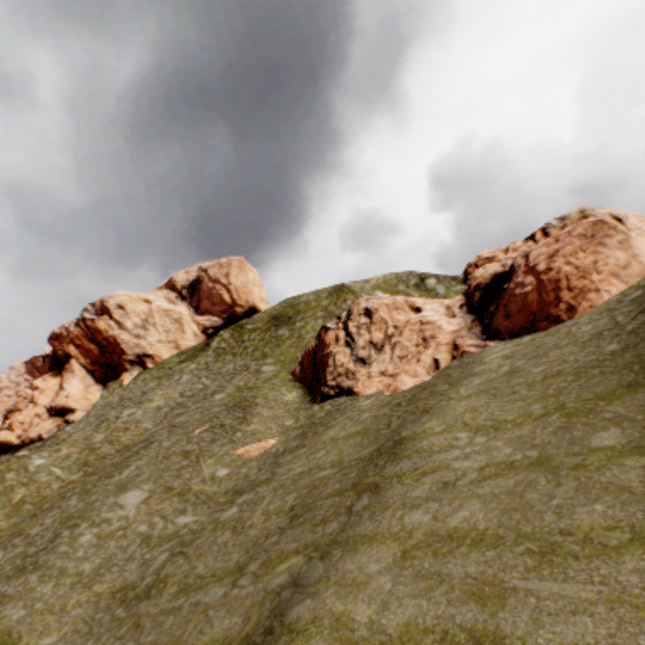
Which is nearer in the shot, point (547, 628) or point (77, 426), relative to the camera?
point (547, 628)

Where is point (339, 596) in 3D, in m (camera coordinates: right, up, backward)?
(0.37, -6.08, -11.20)

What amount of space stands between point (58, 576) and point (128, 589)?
485 centimetres

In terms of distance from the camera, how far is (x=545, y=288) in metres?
28.3

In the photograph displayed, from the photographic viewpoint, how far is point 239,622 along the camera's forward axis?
41.8 ft

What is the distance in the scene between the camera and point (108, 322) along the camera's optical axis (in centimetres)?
6645

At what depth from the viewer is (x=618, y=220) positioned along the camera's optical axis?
51.8 meters

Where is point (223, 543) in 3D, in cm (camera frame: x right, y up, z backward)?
(-361, -817, -1907)

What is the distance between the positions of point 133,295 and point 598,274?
5623cm

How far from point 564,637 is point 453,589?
8.17 feet

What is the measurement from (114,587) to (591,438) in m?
18.0

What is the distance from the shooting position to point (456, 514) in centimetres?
1283

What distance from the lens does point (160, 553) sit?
21321 mm

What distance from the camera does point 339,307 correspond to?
57.4m

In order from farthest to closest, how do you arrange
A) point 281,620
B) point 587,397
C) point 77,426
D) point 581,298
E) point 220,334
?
point 220,334 > point 77,426 > point 581,298 > point 587,397 > point 281,620

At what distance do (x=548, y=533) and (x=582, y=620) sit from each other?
2.65m

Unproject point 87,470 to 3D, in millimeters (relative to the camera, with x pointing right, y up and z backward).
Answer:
(-16583, -10723, -38211)

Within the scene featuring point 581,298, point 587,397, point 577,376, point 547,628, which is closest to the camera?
point 547,628

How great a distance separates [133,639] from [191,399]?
33.4 m

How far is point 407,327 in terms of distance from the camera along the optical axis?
117ft

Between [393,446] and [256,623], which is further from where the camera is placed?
[393,446]

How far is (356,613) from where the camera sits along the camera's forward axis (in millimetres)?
10239

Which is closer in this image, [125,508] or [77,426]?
[125,508]
